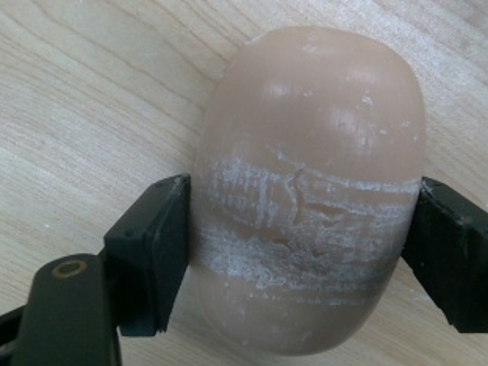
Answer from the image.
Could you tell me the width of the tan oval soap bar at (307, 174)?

About 5.1 cm

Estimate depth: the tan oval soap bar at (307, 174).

About 7.0 cm

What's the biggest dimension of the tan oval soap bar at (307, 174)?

About 7.5 cm

